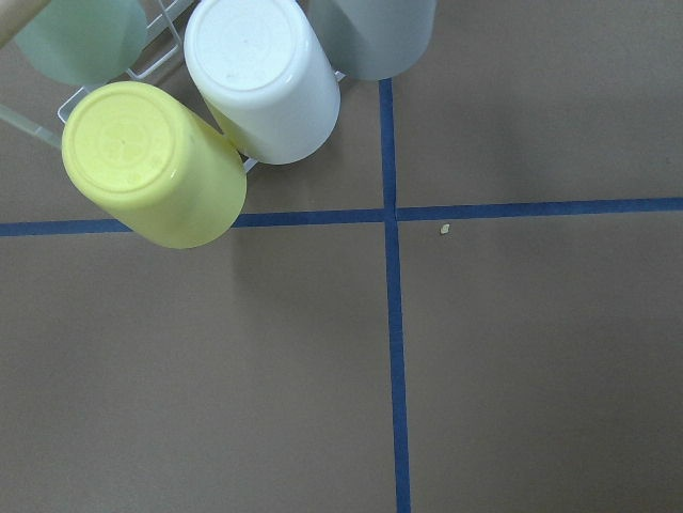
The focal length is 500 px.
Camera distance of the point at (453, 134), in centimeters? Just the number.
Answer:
36.8
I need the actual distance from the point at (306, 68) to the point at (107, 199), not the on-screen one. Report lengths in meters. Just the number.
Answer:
0.103
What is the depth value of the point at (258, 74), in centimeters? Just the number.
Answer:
21.4
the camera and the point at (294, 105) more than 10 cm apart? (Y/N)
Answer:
Y
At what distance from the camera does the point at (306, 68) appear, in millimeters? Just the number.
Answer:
221
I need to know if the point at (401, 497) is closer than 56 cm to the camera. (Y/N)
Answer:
Y
